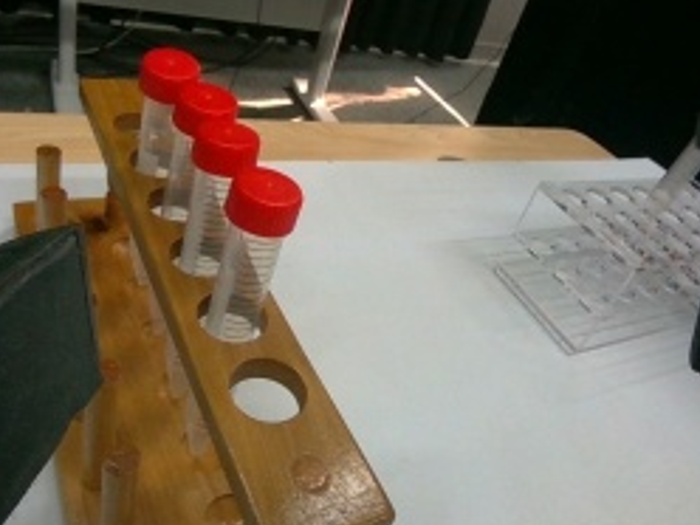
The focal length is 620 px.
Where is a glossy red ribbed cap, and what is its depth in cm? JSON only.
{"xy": [224, 148], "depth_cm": 18.7}
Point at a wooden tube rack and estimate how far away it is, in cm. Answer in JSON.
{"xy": [275, 501], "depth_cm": 15.0}
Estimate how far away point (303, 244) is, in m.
0.38
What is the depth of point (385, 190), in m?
0.46
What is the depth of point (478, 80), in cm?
264.5
